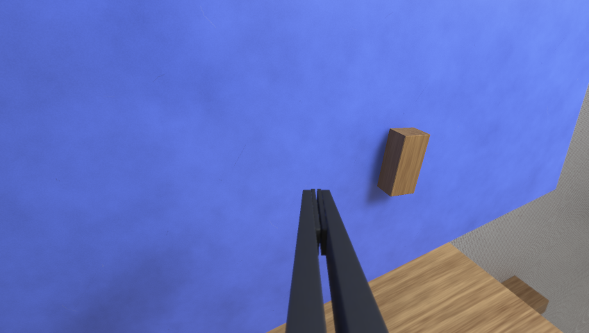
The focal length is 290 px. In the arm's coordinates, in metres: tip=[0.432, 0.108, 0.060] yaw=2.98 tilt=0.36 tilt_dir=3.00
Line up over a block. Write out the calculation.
Block: pixel (402, 160)
Where the gripper would land: (262, 134)
Offset right in the image ≈ 0.141 m
Offset up in the image ≈ -0.038 m
Image right, in the arm's axes = (cos(yaw), sin(yaw)) = (cos(2.98), sin(2.98)) = (-0.987, 0.161)
Image up, in the arm's axes = (-sin(yaw), cos(yaw)) = (-0.161, -0.987)
Move = offset right * image right + offset up * image up = 0.141 * (-0.987, 0.161) + (-0.038) * (-0.161, -0.987) = (-0.133, 0.060) m
Target = tip + move = (0.432, 0.108) + (-0.133, 0.060) = (0.299, 0.168) m
Distance to move = sqrt((-0.133)^2 + 0.060^2) = 0.146 m
Lined up to begin with (within 0.02 m)? 0.146 >= 0.02, so no
